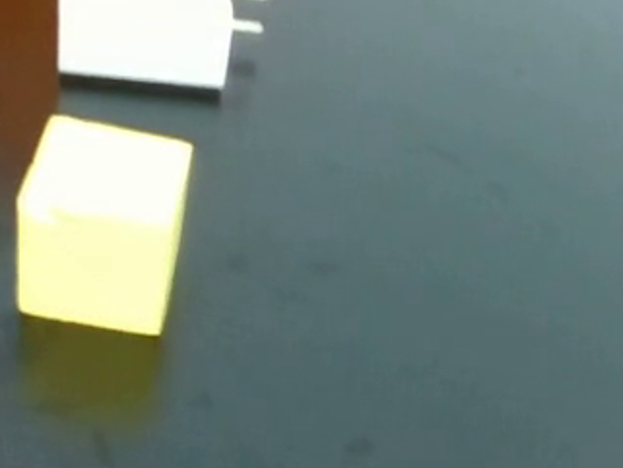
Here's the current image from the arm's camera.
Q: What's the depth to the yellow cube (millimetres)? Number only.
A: 274
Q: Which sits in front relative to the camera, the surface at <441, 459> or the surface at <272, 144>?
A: surface at <441, 459>
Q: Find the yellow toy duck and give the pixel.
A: Not found
